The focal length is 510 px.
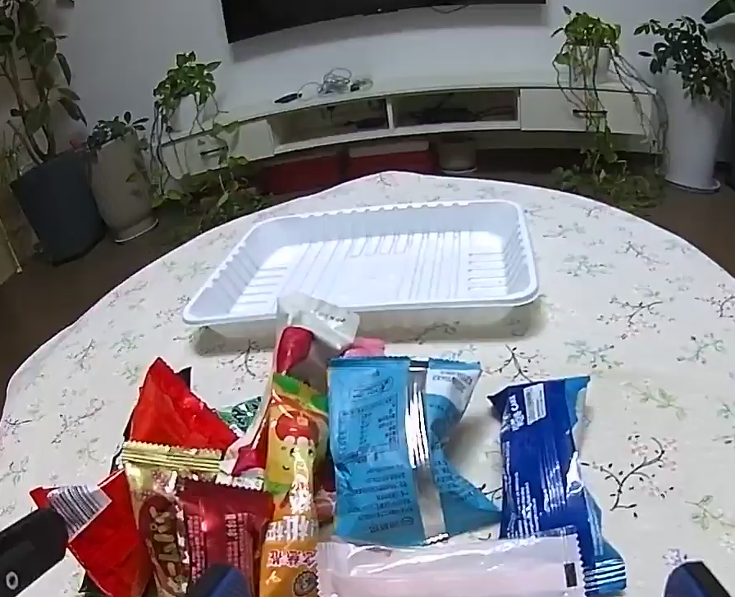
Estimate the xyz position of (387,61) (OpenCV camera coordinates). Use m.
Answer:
(0.045, -1.061, 2.066)

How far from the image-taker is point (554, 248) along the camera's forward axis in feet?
1.480

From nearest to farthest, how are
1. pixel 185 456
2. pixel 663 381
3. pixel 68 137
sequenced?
pixel 185 456 → pixel 663 381 → pixel 68 137

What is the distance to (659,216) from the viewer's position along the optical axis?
1605mm

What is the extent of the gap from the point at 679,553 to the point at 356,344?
24.4cm

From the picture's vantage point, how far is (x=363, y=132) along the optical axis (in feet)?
6.795

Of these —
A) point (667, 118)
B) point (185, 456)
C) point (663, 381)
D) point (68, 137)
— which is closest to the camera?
point (185, 456)

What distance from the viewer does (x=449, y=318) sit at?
0.356 m

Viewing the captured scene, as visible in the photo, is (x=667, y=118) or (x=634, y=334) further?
(x=667, y=118)

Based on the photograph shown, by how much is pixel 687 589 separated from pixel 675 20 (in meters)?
2.457

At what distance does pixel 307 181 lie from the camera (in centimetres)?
222.9

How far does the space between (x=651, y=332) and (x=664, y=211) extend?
1633 millimetres

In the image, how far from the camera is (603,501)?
0.215 metres

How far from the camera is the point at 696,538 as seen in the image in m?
0.182

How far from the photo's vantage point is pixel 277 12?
6.353 ft

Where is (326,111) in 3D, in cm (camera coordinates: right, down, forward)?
(-20.7, -85.8, 218.1)

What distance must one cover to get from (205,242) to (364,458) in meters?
0.480

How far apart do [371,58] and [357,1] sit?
283 millimetres

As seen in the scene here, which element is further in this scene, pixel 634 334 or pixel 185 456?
pixel 634 334

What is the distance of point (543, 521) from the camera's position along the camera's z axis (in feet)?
0.622

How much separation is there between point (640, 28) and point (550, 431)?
2.237m

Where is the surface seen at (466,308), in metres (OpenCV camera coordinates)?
(0.067, 0.006, 0.342)

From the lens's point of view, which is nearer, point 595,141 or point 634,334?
point 634,334
